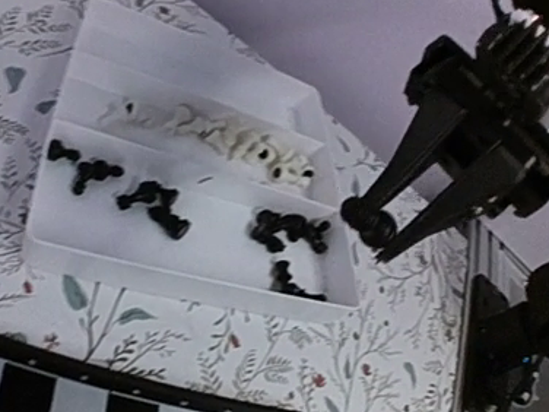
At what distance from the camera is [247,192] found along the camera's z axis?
16.54 inches

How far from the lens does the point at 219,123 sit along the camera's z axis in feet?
1.478

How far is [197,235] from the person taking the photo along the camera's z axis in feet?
1.269

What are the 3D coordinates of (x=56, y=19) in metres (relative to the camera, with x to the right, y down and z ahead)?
(-0.208, -0.177, 0.421)

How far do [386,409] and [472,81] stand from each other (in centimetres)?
29.7

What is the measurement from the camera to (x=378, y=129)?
644 mm

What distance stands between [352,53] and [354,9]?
5.7 cm

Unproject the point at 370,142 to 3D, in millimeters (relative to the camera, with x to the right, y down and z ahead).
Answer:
(128, -85, 656)

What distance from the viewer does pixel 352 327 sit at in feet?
1.418

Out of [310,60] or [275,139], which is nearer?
[275,139]

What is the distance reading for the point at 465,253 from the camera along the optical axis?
62.3 cm

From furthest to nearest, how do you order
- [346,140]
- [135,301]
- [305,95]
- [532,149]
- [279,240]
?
[346,140]
[305,95]
[279,240]
[135,301]
[532,149]

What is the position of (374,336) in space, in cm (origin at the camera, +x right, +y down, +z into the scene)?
(9.2, 12.0, 44.2)

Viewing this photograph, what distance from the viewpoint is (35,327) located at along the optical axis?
0.906ft

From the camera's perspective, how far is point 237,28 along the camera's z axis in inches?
24.55

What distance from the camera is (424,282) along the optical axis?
0.532 m

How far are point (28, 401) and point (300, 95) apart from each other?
0.416 m

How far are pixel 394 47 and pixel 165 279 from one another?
0.413m

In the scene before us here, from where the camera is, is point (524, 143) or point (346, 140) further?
point (346, 140)

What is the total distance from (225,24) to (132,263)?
42.8cm

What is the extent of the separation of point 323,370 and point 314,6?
0.421 metres

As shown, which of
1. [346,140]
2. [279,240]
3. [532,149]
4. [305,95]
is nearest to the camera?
[532,149]

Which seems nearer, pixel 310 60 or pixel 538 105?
pixel 538 105
